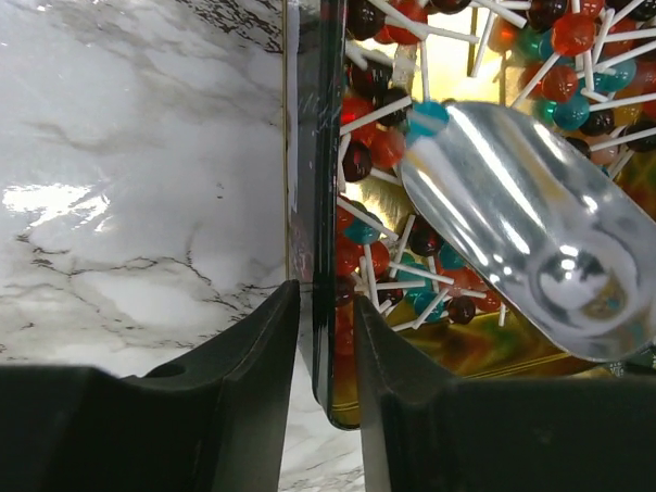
the shiny metal scoop seen at x=530, y=213 forward separation from fingertips along the approach axis (cm): 2
lateral correction for the shiny metal scoop seen at x=530, y=213: right
